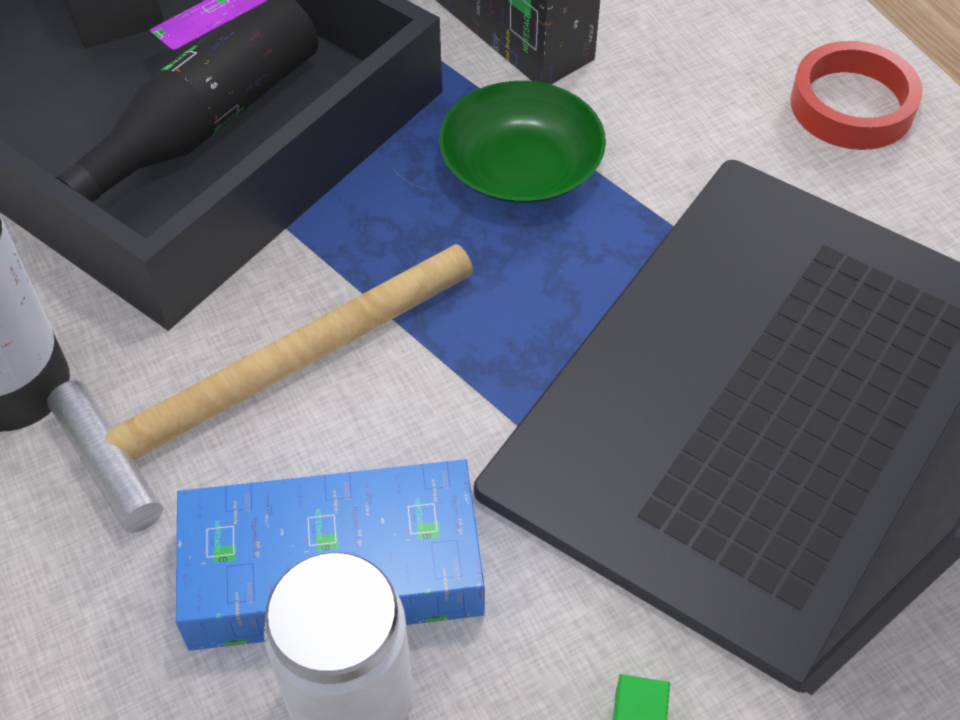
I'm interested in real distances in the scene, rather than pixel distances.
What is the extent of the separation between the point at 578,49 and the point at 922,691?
54.8cm

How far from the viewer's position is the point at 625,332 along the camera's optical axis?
0.876 metres

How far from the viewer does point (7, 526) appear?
806mm

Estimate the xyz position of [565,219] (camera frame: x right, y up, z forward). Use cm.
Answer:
(6.3, 10.3, 95.0)

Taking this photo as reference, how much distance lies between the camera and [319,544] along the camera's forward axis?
75.3cm

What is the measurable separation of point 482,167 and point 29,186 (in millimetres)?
324

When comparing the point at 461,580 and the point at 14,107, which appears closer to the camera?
the point at 461,580

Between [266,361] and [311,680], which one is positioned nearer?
[311,680]

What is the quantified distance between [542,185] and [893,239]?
0.840 feet

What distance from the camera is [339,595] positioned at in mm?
654

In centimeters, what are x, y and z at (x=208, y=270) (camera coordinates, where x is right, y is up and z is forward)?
(-18.8, 6.2, 89.3)

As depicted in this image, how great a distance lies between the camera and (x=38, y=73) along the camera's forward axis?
103.6cm

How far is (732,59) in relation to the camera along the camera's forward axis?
1050 mm

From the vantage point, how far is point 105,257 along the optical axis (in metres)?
0.873

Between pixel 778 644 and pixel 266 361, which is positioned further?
pixel 266 361

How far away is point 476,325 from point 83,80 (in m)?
0.396

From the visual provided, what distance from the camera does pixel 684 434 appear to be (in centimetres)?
82.9
